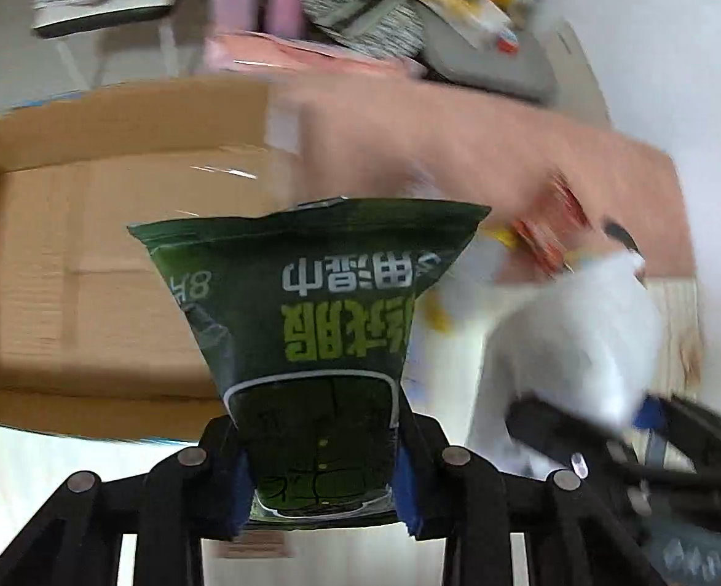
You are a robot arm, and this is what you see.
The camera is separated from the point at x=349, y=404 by 9 cm.
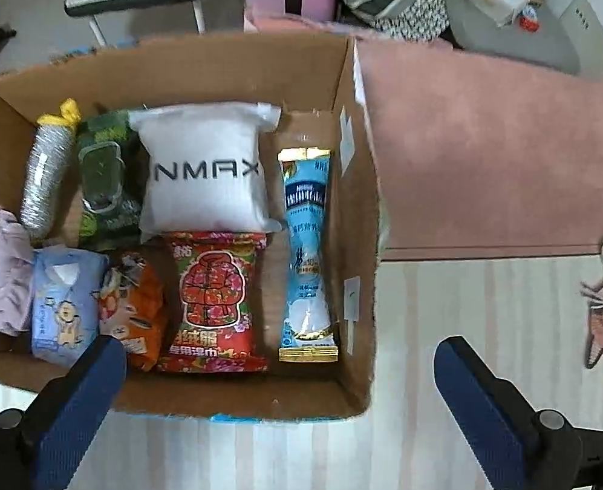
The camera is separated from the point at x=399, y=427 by 29 cm.
